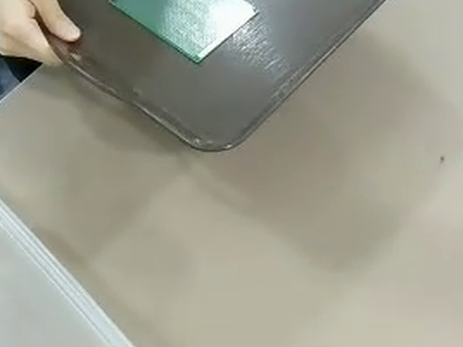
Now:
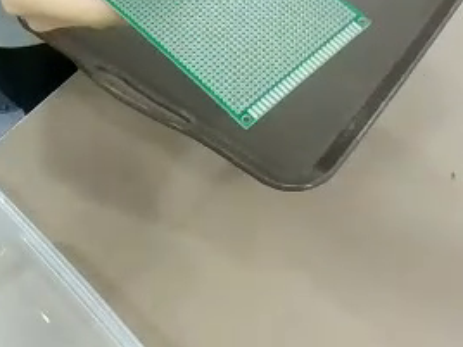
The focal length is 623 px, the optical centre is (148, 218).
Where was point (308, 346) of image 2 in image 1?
[293, 333]
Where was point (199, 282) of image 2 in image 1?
[181, 268]
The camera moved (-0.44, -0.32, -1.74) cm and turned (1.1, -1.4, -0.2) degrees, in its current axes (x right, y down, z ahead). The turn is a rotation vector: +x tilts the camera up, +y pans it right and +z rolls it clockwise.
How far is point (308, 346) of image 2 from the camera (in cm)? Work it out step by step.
Same point in image 1: (293, 333)
Lens distortion: too large to triangulate
Estimated depth ≈ 56.5 cm
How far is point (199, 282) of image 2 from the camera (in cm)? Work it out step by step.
Same point in image 1: (181, 268)
Lens distortion: small
With the camera's turn undone = (181, 268) rotated by (-1.1, 1.4, 0.2) degrees = (196, 280)
Parallax in x = 196 - 199 = -3 px, too small to triangulate
Estimated depth ≈ 60.0 cm
